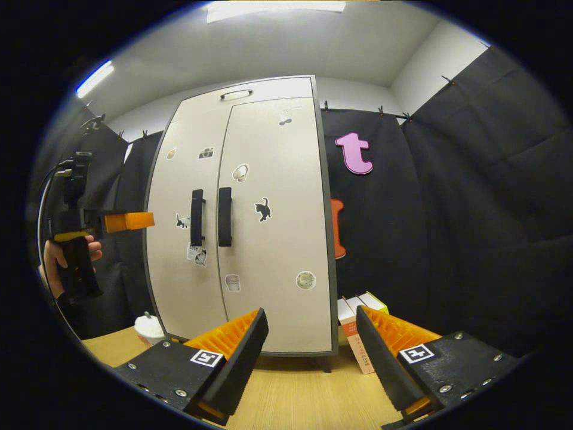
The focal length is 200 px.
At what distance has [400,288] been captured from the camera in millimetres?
738

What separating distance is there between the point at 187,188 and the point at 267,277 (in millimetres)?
334

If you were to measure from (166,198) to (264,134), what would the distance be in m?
0.337

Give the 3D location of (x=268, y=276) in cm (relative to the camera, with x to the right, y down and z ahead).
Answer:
(-4.1, 15.4, 40.3)

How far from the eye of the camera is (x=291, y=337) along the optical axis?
0.379 metres

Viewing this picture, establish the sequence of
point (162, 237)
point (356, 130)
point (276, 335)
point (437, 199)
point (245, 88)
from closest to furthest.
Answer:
point (276, 335)
point (162, 237)
point (245, 88)
point (437, 199)
point (356, 130)

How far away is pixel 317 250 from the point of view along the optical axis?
40.3 cm

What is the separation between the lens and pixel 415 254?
75.6cm

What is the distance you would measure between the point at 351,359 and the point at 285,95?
98.1 cm

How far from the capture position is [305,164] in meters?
0.434

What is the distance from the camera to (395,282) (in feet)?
2.464

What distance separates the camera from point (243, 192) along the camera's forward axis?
0.435 metres

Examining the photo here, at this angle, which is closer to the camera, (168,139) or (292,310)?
(292,310)

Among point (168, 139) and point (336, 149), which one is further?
point (336, 149)

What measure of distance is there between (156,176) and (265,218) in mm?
388

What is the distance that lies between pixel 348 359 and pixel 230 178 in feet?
2.315

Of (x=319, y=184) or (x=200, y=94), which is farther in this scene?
(x=200, y=94)

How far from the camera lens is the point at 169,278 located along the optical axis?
0.430m

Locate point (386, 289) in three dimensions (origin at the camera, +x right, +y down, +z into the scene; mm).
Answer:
(471, 406, 755)

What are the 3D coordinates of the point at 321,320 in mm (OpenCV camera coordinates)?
(76, 282, 380)

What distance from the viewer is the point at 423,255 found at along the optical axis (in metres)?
0.744

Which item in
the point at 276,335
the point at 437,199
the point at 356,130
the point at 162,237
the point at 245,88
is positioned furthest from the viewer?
the point at 356,130

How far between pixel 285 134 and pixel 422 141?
33.86 inches
